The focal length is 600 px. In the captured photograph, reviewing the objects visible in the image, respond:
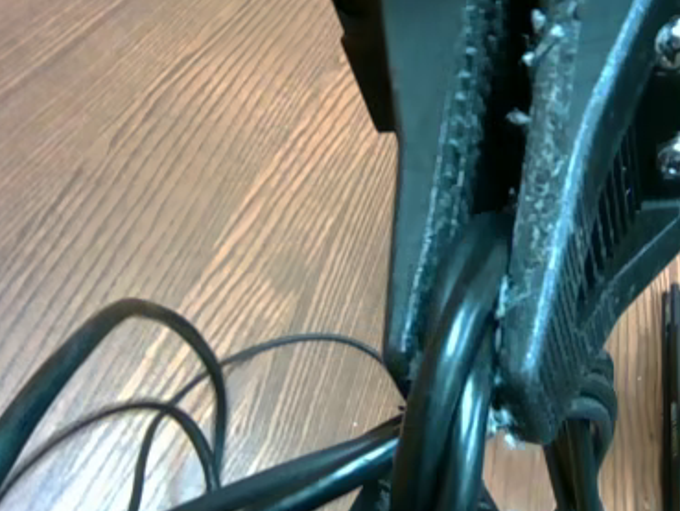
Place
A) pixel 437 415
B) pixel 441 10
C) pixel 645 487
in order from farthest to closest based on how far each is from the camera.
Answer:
1. pixel 645 487
2. pixel 441 10
3. pixel 437 415

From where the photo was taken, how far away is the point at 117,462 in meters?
0.36

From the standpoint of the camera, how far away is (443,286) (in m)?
0.07

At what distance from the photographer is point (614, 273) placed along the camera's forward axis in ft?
0.30

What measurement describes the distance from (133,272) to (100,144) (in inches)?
4.97

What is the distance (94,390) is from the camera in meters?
0.39

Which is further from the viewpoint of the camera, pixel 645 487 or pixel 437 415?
pixel 645 487

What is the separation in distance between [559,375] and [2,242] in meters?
0.44

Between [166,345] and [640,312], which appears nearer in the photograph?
[166,345]

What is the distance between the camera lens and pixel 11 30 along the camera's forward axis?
0.57 meters

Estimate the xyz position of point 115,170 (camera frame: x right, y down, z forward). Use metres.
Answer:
(-0.168, -0.064, 0.493)

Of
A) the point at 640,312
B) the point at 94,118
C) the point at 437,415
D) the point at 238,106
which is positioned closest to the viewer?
the point at 437,415

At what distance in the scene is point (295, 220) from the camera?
0.49m

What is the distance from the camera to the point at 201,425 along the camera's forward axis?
1.251 ft

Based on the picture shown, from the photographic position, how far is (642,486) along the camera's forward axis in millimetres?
391

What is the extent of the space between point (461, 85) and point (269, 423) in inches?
13.16

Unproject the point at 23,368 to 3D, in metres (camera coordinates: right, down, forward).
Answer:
(-0.187, 0.068, 0.390)

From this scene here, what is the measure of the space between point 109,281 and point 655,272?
39.4cm

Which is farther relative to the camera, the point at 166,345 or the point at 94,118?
the point at 94,118

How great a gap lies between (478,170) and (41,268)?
411 mm

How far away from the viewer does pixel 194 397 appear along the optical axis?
15.42 inches

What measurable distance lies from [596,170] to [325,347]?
0.36 m

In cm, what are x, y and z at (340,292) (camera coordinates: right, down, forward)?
(0.2, 2.8, 45.5)
